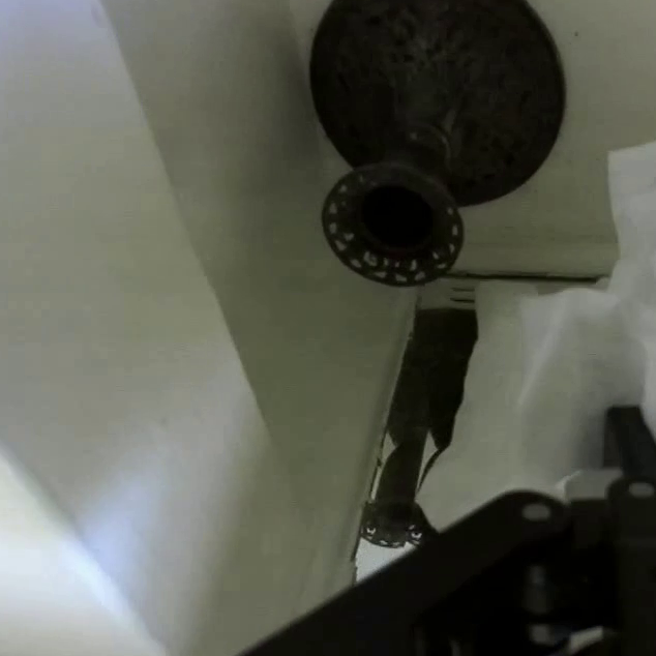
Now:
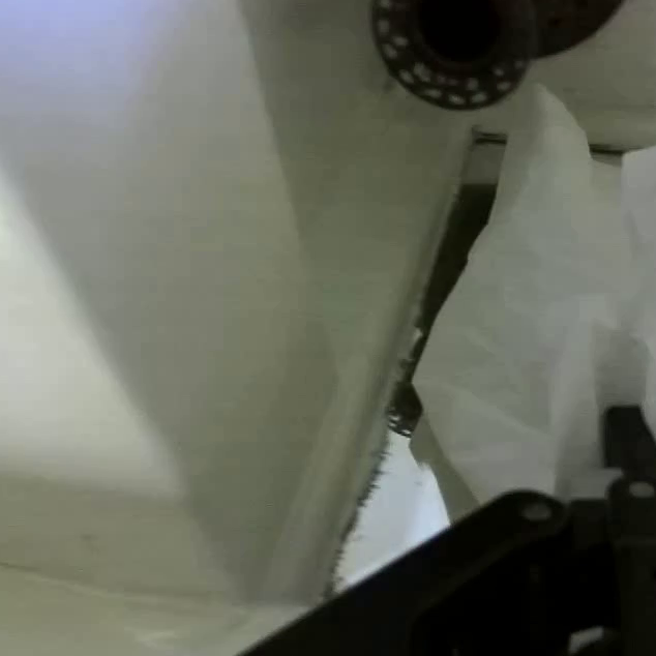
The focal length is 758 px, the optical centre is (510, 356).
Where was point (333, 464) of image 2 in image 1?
hidden
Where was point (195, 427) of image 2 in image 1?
[189, 622]
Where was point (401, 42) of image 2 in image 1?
[350, 237]
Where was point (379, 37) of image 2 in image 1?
[330, 236]
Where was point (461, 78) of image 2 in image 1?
[404, 260]
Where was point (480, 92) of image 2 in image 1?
[421, 272]
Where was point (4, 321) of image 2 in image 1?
[34, 578]
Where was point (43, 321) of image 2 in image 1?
[66, 576]
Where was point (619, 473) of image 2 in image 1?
on the gripper
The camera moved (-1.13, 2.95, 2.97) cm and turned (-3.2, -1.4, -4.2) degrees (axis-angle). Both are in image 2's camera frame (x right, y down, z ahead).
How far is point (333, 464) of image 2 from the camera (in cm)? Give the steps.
Match in image 1: hidden, so can't triangulate
Depth by eye: about 18.8 cm
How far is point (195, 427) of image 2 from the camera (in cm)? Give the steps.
Match in image 1: (189, 622)
Lens distortion: small
Without the rotation = (189, 622) rotated by (3.2, 1.4, 4.2) degrees = (199, 550)
Disparity in y = 550 - 427 = 123 px
Pixels from centre = 550 - 356 = 194 px
Depth = (focal length * move down - pixels from centre * move ahead) / disparity = (758 * 2.95 - 194 * 2.97) / 123 = (2236.1 - 576.18) / 123 = 1659.92 / 123 = 13.5 cm
